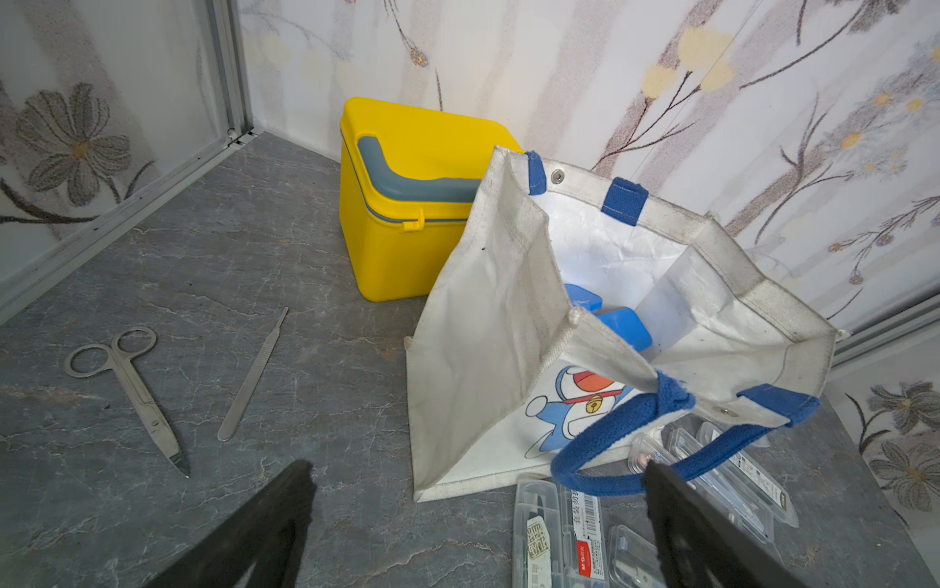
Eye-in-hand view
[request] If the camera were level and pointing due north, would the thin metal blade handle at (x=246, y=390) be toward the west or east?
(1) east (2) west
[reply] 2
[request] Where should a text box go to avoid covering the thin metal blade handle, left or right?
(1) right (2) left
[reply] 1
